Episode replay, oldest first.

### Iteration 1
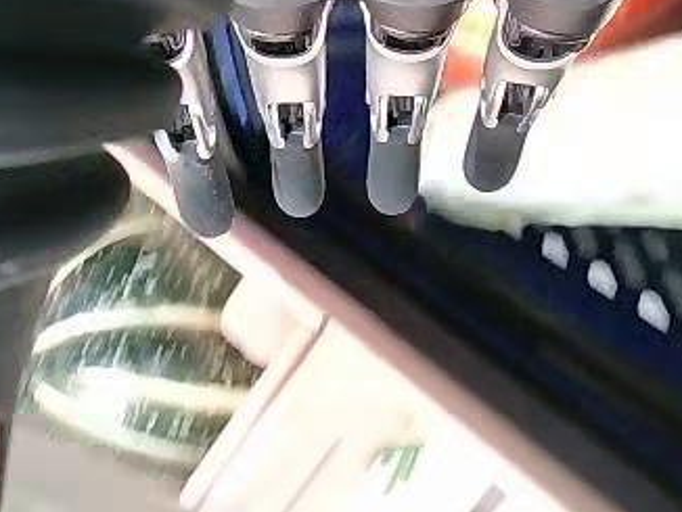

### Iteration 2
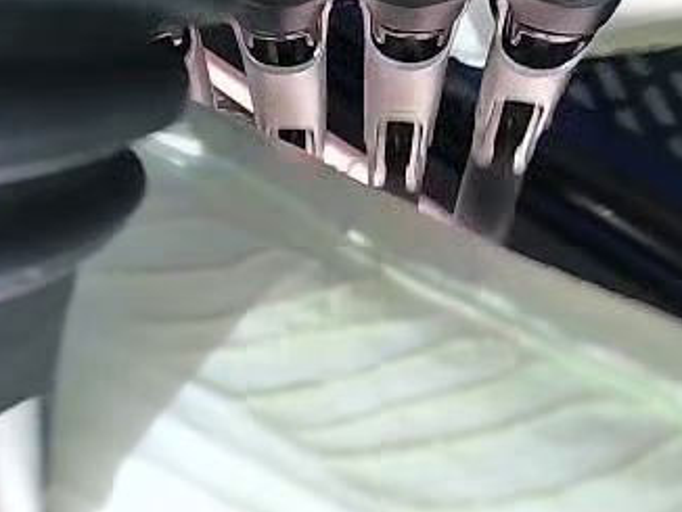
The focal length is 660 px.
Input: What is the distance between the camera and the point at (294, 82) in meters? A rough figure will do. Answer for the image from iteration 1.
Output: around 0.14 m
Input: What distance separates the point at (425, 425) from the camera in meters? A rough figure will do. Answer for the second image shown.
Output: around 0.09 m
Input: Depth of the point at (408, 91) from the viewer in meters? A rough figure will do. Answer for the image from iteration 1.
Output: around 0.16 m
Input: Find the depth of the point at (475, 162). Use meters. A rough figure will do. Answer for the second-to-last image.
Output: around 0.17 m
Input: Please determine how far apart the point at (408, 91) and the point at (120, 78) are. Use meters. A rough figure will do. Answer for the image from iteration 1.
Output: around 0.11 m
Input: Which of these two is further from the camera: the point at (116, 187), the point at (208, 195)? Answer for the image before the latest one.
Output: the point at (208, 195)
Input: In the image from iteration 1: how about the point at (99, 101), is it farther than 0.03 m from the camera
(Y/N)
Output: Y
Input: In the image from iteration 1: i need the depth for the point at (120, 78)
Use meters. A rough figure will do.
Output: around 0.06 m
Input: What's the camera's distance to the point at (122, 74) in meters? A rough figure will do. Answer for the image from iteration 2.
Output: around 0.06 m
